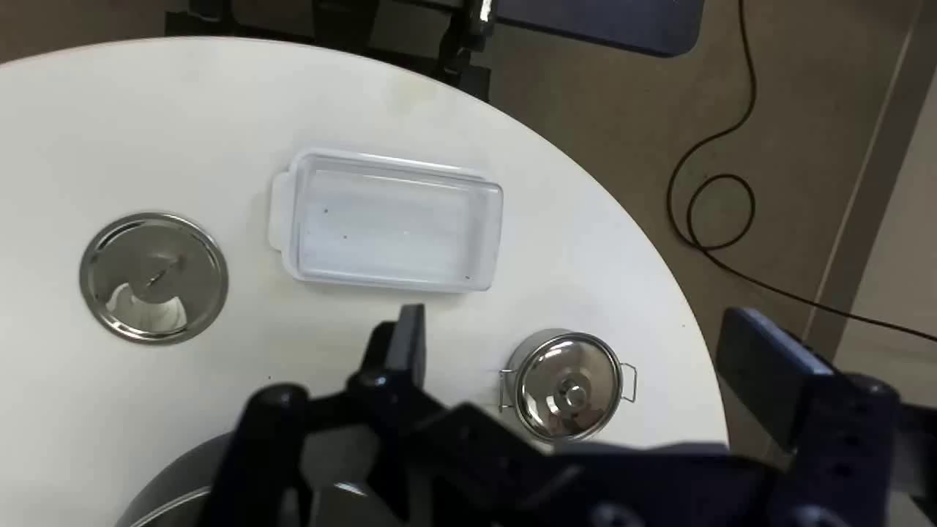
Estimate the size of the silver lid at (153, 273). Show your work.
Real size: about 9.6 cm
Edge pixels: (153, 213), (153, 343)
Apparent size = 343 - 213 = 130 px
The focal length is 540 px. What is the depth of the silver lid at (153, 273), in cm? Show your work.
Depth = focal length * real size / apparent size = 540 * 9.6 / 130 = 39.9 cm
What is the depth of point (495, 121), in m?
0.438
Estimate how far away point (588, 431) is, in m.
0.459
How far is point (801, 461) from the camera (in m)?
0.086
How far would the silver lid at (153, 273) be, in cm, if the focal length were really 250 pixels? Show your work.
Depth = focal length * real size / apparent size = 250 * 9.6 / 130 = 18.5 cm
